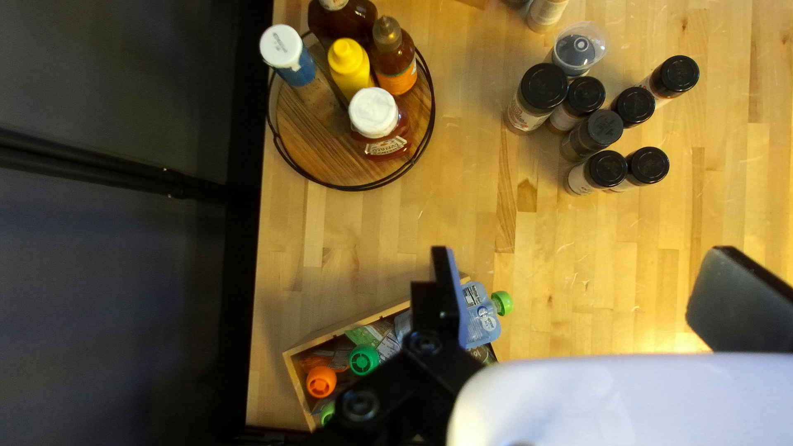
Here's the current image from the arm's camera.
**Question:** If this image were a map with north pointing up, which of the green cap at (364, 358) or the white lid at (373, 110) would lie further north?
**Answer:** The white lid

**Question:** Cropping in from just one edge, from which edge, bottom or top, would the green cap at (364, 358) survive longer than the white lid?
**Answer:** Top

